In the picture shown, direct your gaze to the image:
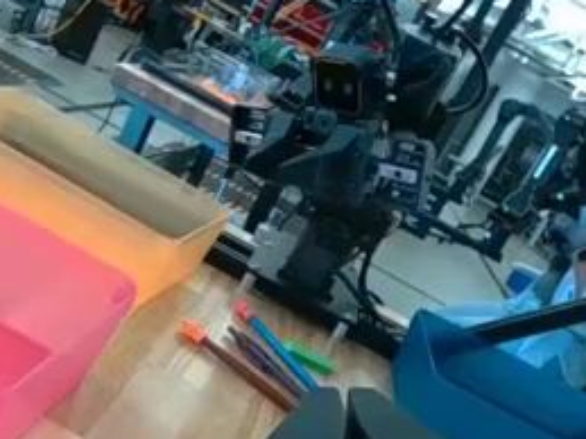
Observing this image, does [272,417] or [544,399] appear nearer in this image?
[272,417]

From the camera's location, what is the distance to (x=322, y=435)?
0.09 meters

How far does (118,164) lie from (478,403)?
0.43m

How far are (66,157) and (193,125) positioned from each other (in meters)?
1.10

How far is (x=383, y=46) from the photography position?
65.5 cm

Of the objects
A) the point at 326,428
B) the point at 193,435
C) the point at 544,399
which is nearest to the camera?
the point at 326,428

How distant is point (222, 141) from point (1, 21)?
3536mm

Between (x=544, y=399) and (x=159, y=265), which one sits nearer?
(x=159, y=265)

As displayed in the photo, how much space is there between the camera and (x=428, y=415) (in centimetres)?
57.1

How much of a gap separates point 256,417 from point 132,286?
0.14 m

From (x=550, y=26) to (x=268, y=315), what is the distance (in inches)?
167.51

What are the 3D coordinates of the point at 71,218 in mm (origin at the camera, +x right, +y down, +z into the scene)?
(-171, 0, 569)

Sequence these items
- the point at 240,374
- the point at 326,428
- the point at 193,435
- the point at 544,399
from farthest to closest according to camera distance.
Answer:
the point at 544,399, the point at 240,374, the point at 193,435, the point at 326,428

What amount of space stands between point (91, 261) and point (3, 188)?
6.64 inches

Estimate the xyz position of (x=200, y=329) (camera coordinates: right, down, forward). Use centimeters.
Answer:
(-7.5, 8.9, 58.6)

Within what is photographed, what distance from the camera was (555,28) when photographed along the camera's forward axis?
446.0 cm

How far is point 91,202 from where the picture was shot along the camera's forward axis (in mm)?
564

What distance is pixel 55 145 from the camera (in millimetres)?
761

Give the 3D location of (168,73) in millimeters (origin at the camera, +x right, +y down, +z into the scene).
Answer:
(-329, -381, 1988)

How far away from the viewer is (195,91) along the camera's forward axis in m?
1.96

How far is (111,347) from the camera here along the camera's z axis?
1.631ft

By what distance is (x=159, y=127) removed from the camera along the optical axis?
7.564ft
